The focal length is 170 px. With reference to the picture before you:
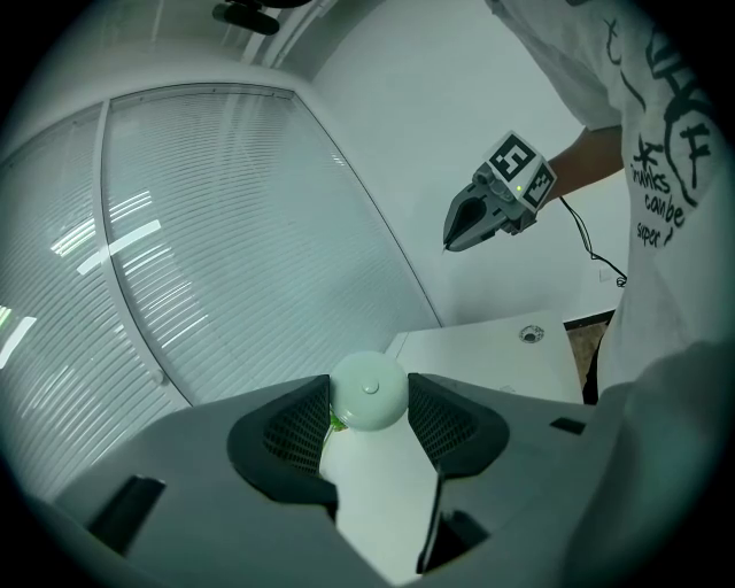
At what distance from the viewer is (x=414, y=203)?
0.86m

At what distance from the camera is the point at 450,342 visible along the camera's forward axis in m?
0.54

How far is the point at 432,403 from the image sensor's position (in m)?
0.07

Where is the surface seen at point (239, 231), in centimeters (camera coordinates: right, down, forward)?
(-41.1, -19.4, 46.2)

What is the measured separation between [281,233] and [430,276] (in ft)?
2.70

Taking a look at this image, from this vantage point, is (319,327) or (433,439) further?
(319,327)

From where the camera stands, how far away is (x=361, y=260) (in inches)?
31.40

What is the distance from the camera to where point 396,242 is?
1027 millimetres

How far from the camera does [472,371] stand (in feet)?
1.30

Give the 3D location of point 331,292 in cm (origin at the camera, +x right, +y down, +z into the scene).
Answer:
(-14.1, 0.1, 65.2)

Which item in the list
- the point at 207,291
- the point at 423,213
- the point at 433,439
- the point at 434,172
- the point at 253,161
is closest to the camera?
the point at 433,439

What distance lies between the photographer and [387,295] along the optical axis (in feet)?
2.84

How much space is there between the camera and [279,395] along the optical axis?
0.06m

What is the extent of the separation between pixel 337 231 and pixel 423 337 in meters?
0.58

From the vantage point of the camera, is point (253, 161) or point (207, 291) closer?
point (207, 291)

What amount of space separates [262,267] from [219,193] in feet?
1.00

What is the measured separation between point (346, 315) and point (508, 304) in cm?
89.5

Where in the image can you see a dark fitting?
(244,13)
